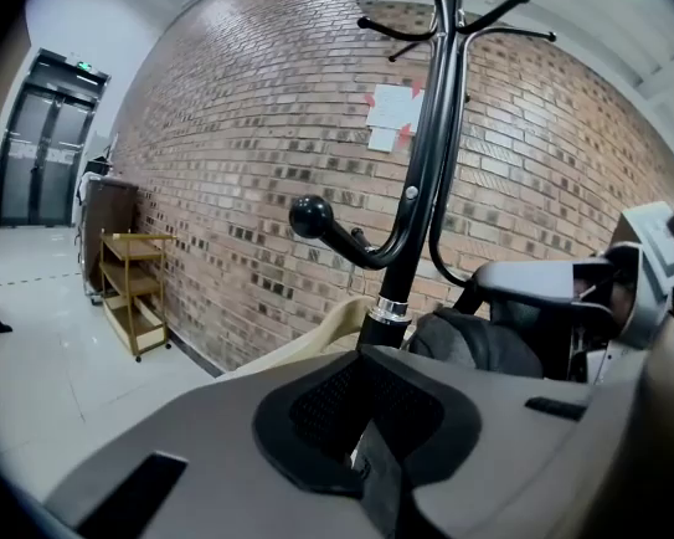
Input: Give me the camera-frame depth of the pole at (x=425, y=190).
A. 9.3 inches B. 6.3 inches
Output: B. 6.3 inches
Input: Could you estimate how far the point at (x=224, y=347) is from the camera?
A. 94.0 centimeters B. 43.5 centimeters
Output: A. 94.0 centimeters
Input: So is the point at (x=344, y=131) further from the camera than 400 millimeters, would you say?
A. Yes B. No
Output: A. Yes
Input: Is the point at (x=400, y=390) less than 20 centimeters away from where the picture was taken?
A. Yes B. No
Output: A. Yes
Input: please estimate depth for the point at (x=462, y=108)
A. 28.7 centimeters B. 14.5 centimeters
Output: B. 14.5 centimeters
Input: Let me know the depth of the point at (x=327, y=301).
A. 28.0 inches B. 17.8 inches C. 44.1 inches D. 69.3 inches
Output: A. 28.0 inches
